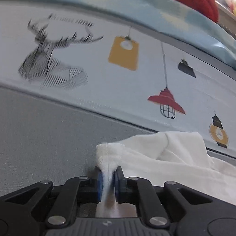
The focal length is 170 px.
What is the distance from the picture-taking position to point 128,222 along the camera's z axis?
5.9 cm

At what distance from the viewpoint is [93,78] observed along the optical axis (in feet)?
0.959

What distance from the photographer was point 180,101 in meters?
0.335

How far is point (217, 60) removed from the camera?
543 mm

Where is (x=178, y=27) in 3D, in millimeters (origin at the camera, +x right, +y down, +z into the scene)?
(212, -315, 522)

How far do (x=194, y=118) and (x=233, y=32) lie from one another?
123.0 cm

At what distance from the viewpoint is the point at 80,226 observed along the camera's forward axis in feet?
0.180

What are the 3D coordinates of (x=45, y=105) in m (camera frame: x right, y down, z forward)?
(-0.104, -0.019, 0.235)

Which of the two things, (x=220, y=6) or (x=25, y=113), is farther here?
(x=220, y=6)

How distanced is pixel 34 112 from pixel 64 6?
385 mm

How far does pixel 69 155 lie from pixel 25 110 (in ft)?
0.297

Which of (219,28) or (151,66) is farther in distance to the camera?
(219,28)

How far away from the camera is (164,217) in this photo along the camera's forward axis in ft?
0.200

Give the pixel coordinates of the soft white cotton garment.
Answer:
(183, 165)

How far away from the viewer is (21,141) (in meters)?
0.197

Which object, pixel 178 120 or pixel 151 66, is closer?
pixel 178 120

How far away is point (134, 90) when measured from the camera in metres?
0.306

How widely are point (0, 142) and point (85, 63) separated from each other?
0.199m
